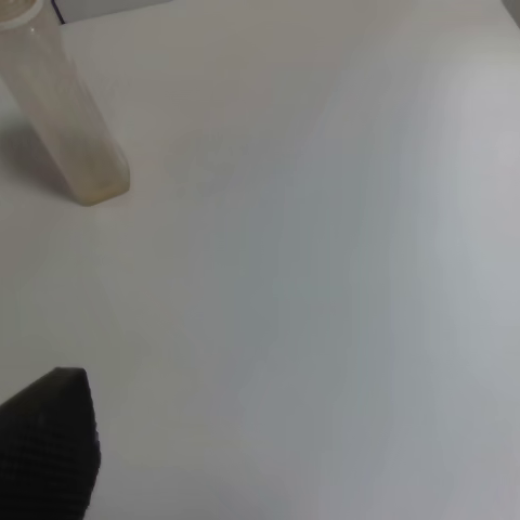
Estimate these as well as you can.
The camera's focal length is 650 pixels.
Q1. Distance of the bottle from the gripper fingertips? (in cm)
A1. ~37.2 centimetres.

